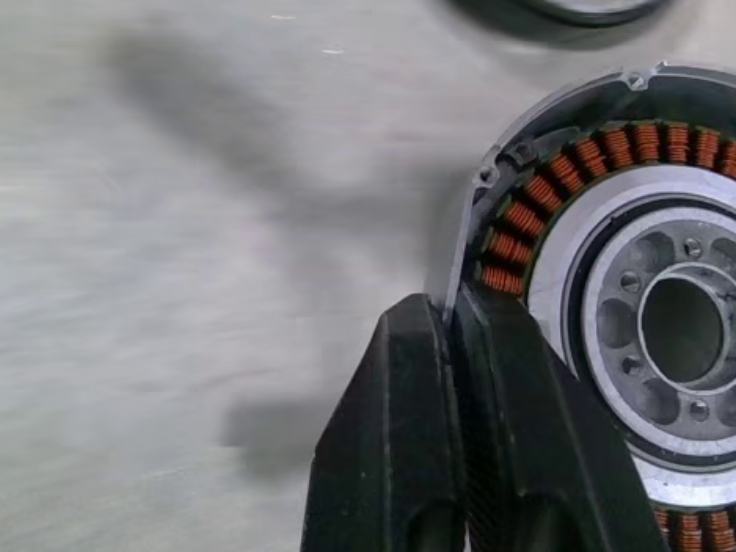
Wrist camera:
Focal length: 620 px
What is the depth value of pixel column 308, row 519?
61 mm
What is the depth value of pixel column 342, row 469?
63 mm
What is the depth value of pixel column 273, row 141?
121 mm
What is the depth value of pixel column 677, row 7?
168 mm
